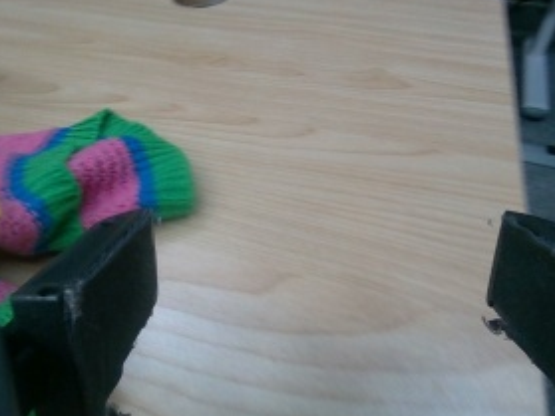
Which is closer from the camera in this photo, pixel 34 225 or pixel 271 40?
pixel 34 225

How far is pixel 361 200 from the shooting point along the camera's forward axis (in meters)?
0.210

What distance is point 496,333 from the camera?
161mm

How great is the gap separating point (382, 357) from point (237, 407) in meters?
0.054

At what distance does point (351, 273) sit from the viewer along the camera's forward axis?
180 mm

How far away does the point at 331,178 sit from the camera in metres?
0.221

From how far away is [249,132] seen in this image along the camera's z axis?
0.249m

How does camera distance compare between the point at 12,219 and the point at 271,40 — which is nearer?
the point at 12,219

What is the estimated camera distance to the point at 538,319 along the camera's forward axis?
7.8cm

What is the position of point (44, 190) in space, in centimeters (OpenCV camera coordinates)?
(-8.9, -0.7, 16.5)

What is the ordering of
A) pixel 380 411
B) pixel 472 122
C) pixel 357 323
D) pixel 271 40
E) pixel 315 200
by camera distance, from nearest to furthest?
pixel 380 411, pixel 357 323, pixel 315 200, pixel 472 122, pixel 271 40

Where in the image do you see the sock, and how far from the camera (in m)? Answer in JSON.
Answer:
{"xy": [8, 194], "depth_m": 0.159}

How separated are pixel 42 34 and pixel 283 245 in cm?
28.5

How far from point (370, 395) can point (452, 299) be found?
0.175 feet

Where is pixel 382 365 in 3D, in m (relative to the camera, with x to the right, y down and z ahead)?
(0.038, 0.056, 0.153)

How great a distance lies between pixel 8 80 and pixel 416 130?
268 millimetres

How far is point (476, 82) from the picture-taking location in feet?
0.941

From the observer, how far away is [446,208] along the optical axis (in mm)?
206
